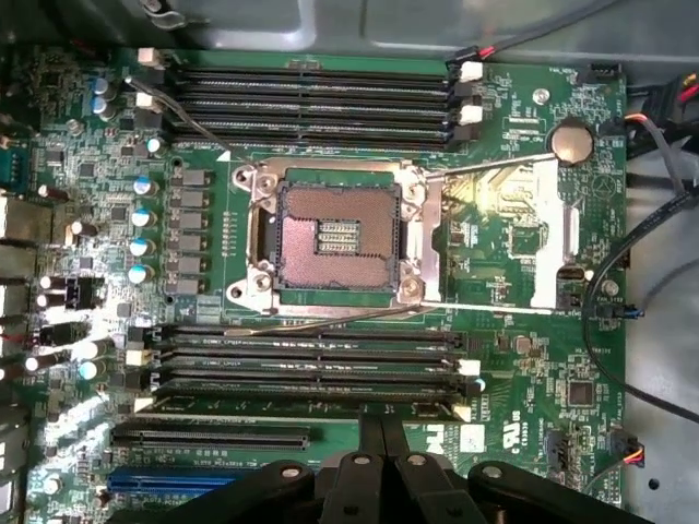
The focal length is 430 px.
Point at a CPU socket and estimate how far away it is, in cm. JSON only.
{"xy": [319, 237], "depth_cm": 20.7}
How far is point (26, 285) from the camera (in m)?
0.20
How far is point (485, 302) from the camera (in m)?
0.21
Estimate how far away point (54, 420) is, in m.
0.20
